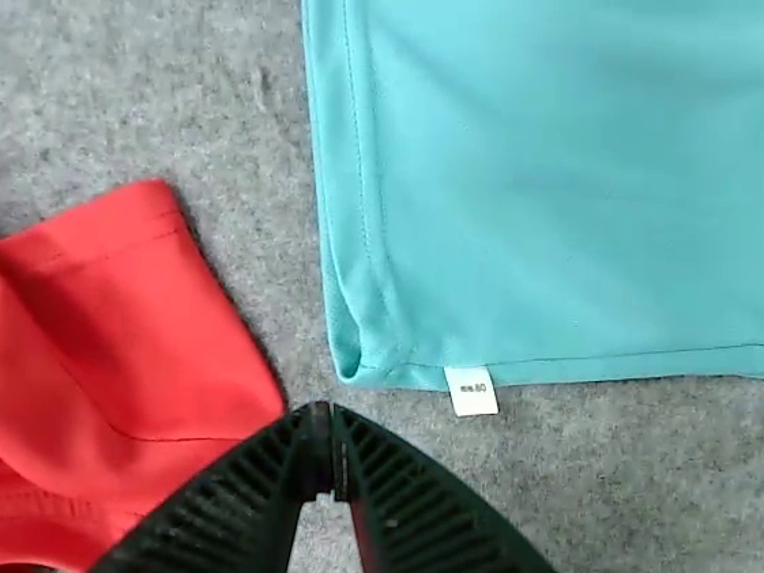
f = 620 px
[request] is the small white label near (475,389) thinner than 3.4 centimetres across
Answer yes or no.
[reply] yes
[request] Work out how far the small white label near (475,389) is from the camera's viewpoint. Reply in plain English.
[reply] The distance between the lens and the small white label near (475,389) is 21.4 centimetres.
